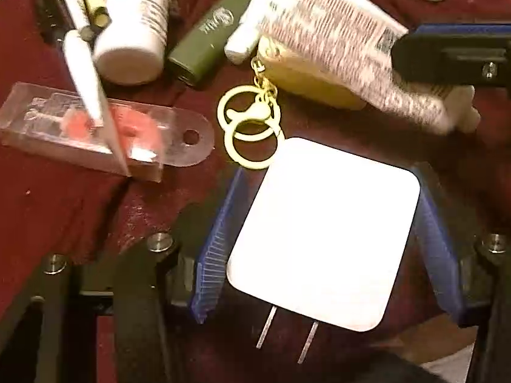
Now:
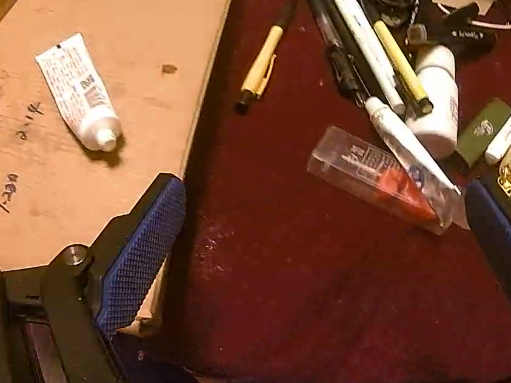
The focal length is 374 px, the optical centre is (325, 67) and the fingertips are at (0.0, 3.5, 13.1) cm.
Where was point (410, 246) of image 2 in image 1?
[125, 206]
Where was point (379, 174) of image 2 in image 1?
[62, 123]
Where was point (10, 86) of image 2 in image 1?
out of view
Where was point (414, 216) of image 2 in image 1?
[114, 164]
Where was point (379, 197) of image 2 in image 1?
[73, 152]
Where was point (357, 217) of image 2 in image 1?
[59, 184]
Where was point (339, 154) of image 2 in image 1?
[20, 113]
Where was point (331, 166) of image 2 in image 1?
[12, 131]
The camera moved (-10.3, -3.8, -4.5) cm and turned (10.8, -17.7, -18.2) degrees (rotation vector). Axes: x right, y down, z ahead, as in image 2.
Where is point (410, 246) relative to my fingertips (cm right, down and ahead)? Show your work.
In image 1: (125, 206)
Lens distortion: too large to triangulate
Depth ≈ 18.3 cm
Right of the camera ≈ 4.6 cm
Down from the camera ≈ 9.7 cm
From the fingertips = (right, down, depth) - fingertips = (4.6, 9.7, 18.3) - (0.0, 3.5, 13.1) = (4.6, 6.2, 5.2) cm
Between the fingers? no
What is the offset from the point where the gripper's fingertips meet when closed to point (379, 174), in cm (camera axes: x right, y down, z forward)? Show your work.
In image 1: (62, 123)
Lens distortion: too large to triangulate
Depth ≈ 19.7 cm
Right of the camera ≈ 2.9 cm
Down from the camera ≈ 5.8 cm
From the fingertips = (right, down, depth) - fingertips = (2.9, 5.8, 19.7) - (0.0, 3.5, 13.1) = (2.9, 2.3, 6.6) cm
Between the fingers? no
